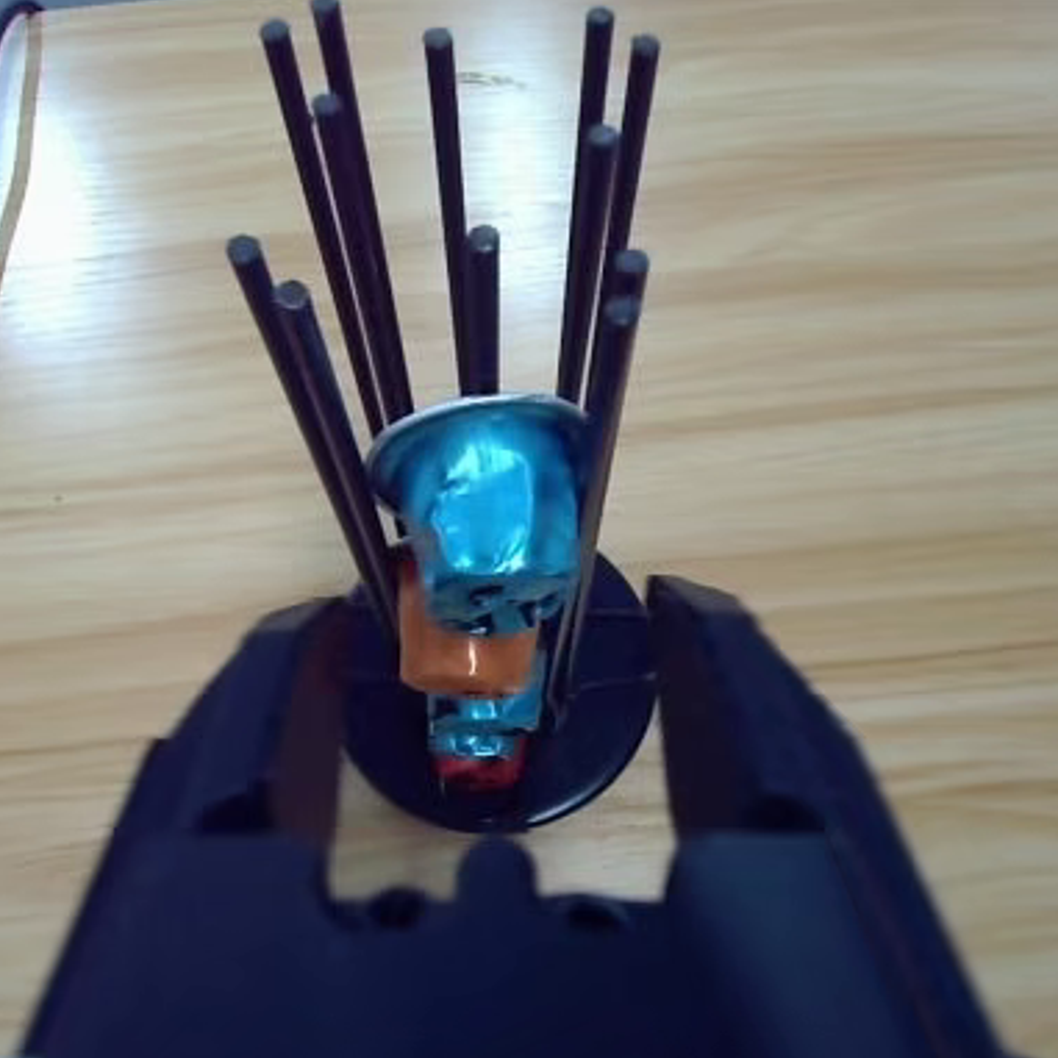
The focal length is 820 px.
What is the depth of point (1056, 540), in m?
0.296
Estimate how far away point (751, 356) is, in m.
0.322
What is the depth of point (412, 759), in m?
0.262
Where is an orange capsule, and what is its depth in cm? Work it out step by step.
Pixel: (442, 659)
Edges: (399, 615), (524, 687)
Apparent span = √((524 - 399)² + (687 - 615)²) = 144 px
Actual span ≈ 2.6 cm
Distance = focal length · actual span / apparent span = 820 · 2.6 / 144 = 14.8 cm
